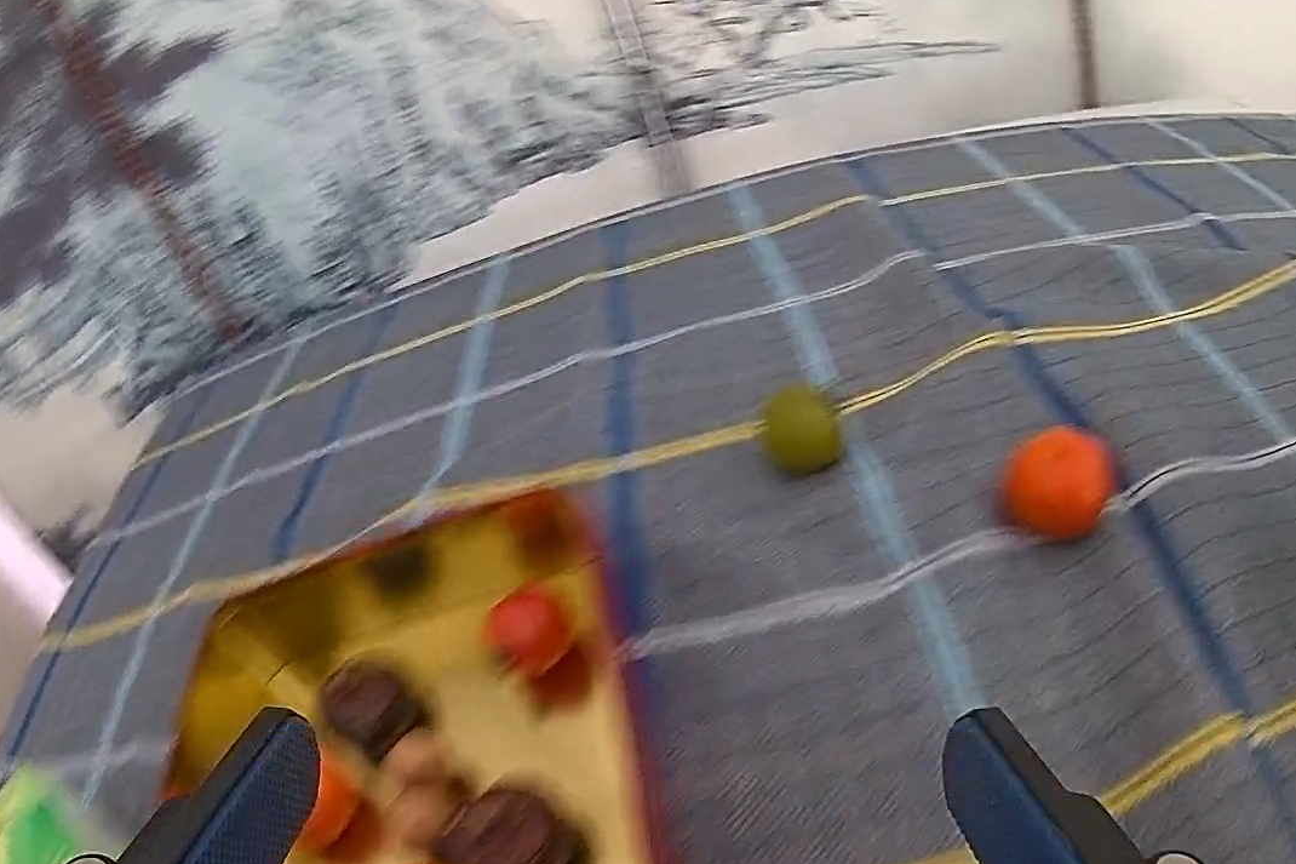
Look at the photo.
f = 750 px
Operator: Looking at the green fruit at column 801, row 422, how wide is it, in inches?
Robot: 1.3 in
